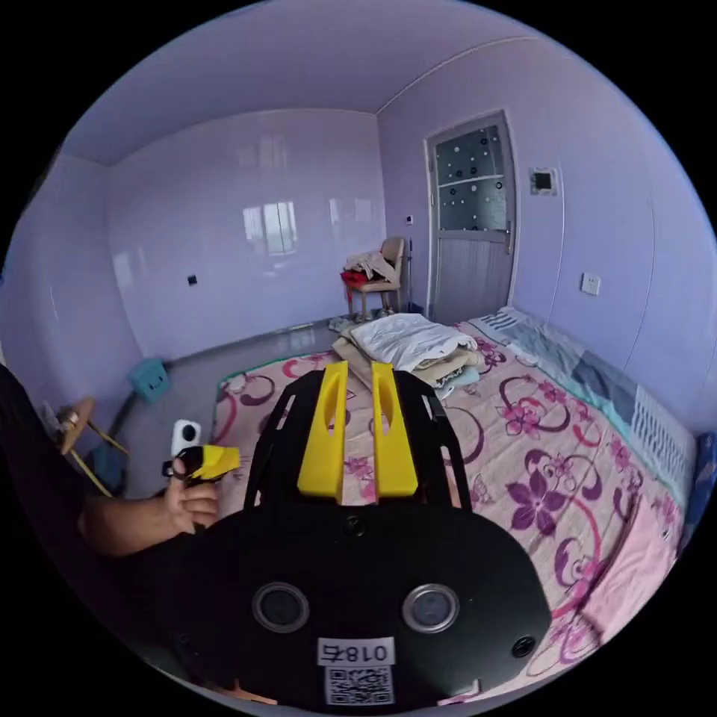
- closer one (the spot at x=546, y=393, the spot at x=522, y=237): spot at x=546, y=393
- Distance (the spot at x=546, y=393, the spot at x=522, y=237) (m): 1.03
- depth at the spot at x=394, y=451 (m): 0.07
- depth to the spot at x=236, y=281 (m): 1.92
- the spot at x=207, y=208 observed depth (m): 1.45
